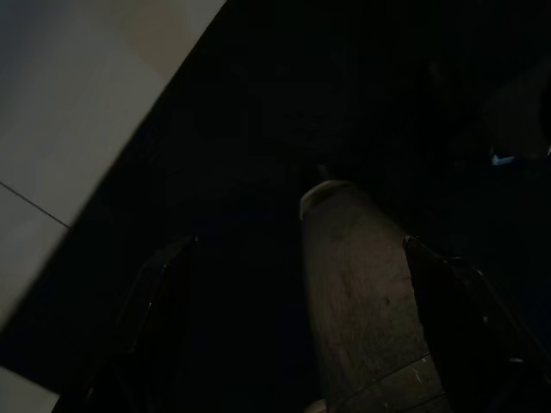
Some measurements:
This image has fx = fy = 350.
Seen from the camera, the spot at [412, 268] lies at a depth of 10.1 centimeters.
The camera sees the spot at [503, 333] at a depth of 6.6 centimeters.
Measured point to point, the spot at [287, 169] and the spot at [485, 318] are 53.3 centimeters apart.
In camera coordinates, the spot at [287, 169] has a depth of 59.4 centimeters.
